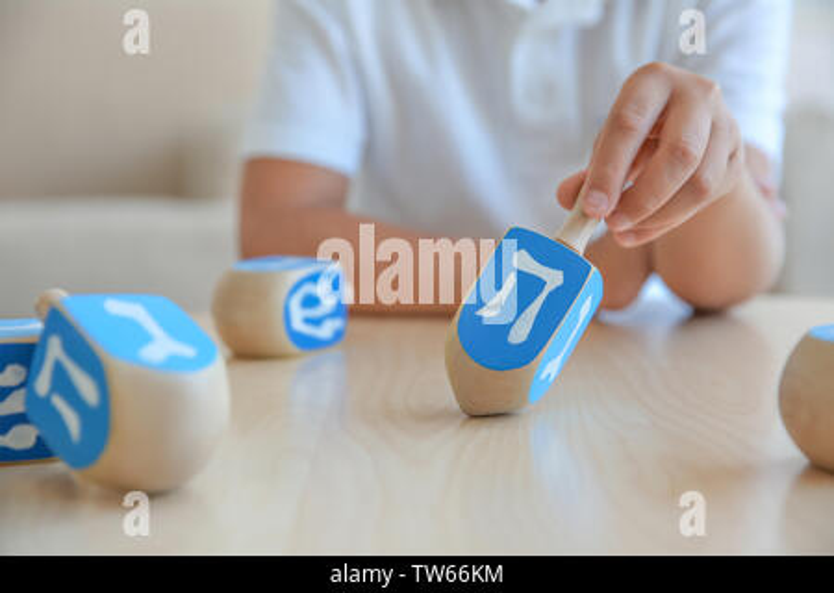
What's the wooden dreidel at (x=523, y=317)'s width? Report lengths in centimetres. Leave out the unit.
4.4

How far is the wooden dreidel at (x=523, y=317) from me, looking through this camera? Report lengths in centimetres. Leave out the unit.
53.2

